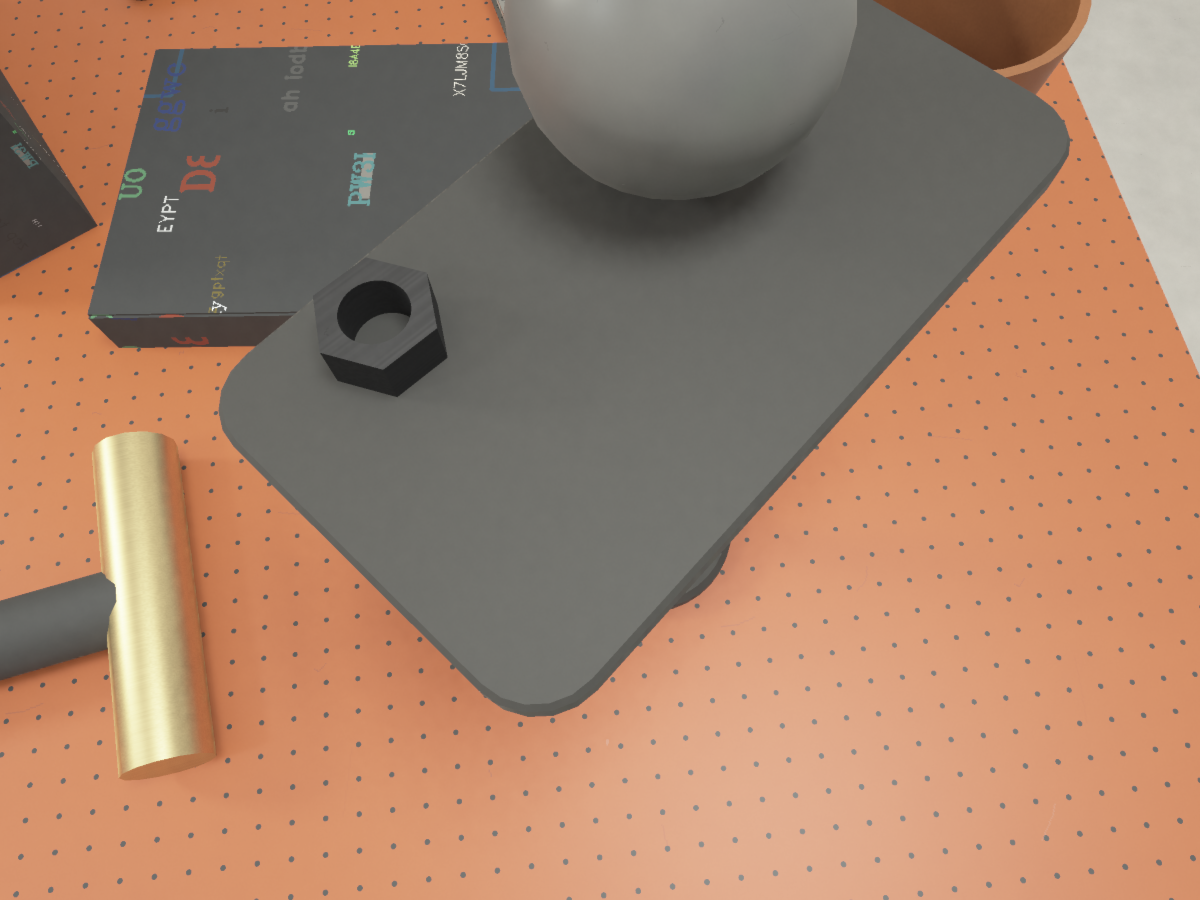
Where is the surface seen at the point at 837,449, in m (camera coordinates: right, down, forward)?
(0.086, 0.000, 0.323)

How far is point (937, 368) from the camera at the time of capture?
33.5 cm

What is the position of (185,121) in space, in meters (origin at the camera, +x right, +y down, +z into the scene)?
(-0.167, -0.133, 0.360)

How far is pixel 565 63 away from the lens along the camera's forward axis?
0.425 ft

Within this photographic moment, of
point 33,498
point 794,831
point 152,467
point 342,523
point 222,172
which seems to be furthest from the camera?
point 222,172

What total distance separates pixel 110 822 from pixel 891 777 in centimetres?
24.5

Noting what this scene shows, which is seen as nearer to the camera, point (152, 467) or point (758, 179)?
point (758, 179)

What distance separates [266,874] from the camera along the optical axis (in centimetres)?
27.1

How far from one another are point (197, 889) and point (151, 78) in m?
0.311

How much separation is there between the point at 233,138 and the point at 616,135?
0.913ft

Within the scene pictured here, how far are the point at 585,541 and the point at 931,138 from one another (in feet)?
0.342

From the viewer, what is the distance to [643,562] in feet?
0.458

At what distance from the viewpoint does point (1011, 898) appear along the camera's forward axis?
26.5 cm

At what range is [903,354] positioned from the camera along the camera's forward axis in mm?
337

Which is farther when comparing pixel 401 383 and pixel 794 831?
pixel 794 831

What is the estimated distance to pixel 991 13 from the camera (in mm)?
291

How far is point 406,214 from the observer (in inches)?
13.36

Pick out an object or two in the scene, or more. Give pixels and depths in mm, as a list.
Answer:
- nut (370, 301): 154 mm
